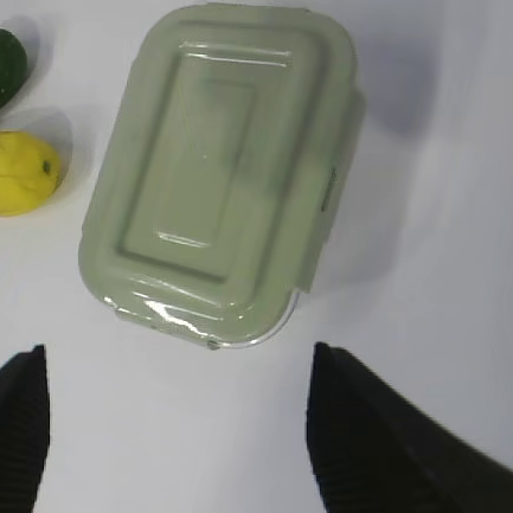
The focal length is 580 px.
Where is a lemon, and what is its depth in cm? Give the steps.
Pixel: (4, 172)
Opposite edges: (0, 132), (0, 215)
Apparent span = 215 - 132 = 83 px
Physical span: about 4.6 cm
Depth = focal length * physical span / apparent span = 580 * 4.6 / 83 = 32.1 cm
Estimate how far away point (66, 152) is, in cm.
34.4
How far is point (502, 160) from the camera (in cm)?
25.3
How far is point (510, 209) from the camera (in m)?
0.248
